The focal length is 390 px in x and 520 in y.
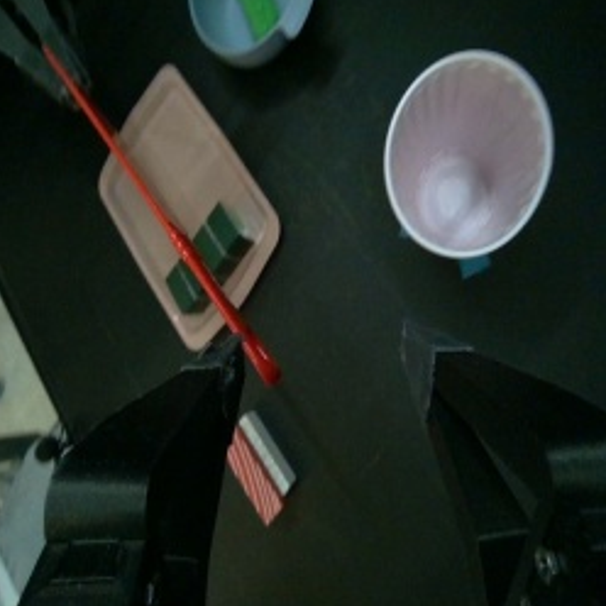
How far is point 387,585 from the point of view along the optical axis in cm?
36.4

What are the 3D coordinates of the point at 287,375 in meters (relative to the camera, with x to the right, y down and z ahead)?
(-0.017, 0.057, 0.409)

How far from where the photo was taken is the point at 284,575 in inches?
15.74

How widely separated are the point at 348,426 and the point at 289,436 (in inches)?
2.52

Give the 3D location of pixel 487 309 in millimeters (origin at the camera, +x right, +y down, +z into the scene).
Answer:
(167, 4, 346)

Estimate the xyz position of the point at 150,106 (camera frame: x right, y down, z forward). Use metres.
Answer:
(-0.193, -0.187, 0.483)

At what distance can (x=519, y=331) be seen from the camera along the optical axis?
13.24 inches

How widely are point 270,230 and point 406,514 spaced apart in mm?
254

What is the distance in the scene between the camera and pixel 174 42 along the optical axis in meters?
0.479

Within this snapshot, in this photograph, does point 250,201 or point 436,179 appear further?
point 250,201

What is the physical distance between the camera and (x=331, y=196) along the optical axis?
15.79 inches

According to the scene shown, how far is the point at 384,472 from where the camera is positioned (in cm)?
37.0

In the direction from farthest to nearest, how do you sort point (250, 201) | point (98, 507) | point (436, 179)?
1. point (250, 201)
2. point (436, 179)
3. point (98, 507)

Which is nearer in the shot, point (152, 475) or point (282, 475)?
point (152, 475)

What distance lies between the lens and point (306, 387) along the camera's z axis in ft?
1.316

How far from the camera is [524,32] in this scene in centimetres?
34.5

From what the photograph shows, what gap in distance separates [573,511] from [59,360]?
1.954ft

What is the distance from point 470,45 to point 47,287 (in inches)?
22.59

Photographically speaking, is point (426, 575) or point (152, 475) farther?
point (426, 575)

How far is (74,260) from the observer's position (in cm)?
52.3

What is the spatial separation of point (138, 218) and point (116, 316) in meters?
0.099

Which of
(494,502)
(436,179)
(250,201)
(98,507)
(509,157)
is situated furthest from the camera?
(250,201)

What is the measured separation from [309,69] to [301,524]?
362 millimetres
